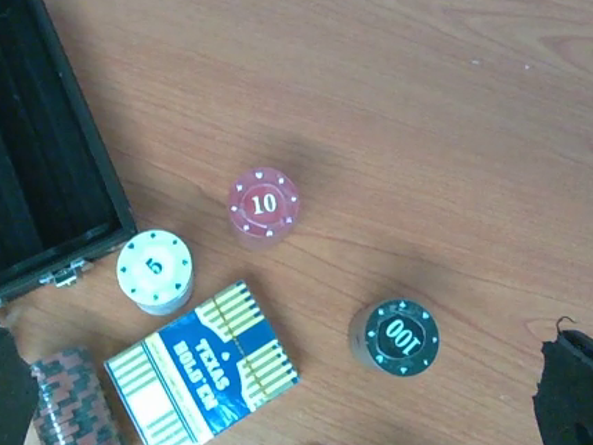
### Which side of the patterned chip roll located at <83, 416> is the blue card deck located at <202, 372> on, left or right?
right

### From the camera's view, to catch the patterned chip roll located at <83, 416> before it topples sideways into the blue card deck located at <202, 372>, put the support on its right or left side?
right

